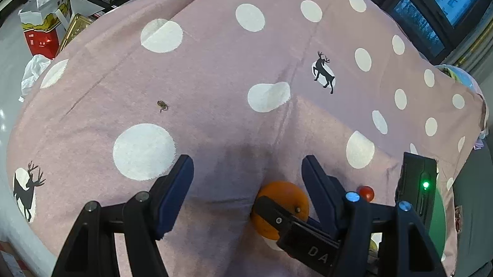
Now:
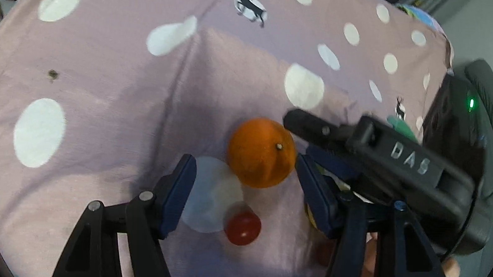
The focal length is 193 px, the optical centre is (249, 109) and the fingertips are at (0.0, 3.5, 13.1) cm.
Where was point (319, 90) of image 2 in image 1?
[370, 153]
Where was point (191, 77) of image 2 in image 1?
[285, 137]
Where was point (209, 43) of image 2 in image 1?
[298, 108]
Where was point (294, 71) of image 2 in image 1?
[355, 138]
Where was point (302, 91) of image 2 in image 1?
[357, 154]
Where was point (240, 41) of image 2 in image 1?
[319, 109]
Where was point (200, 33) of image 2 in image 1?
[292, 99]
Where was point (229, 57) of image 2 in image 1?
[311, 121]
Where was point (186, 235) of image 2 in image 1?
[263, 250]
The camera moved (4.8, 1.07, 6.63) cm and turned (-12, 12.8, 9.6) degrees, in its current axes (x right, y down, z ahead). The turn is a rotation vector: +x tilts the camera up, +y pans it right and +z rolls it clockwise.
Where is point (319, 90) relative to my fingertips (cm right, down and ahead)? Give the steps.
Same point in image 1: (370, 153)
Lens distortion: too large to triangulate
Depth ≈ 26.6 cm
Right of the camera ≈ 10.2 cm
Down from the camera ≈ -2.8 cm
Offset = (right, down, depth) - fingertips = (10.2, -2.8, 26.6) - (0.0, 3.5, 13.1) = (10.2, -6.3, 13.5) cm
Between the fingers? no
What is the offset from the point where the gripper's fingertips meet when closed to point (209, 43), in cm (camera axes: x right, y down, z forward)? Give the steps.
Same point in image 1: (298, 108)
Lens distortion: too large to triangulate
Depth ≈ 20.3 cm
Right of the camera ≈ -4.5 cm
Down from the camera ≈ -7.4 cm
Offset = (right, down, depth) - fingertips = (-4.5, -7.4, 20.3) - (0.0, 3.5, 13.1) = (-4.5, -10.9, 7.2) cm
Between the fingers? no
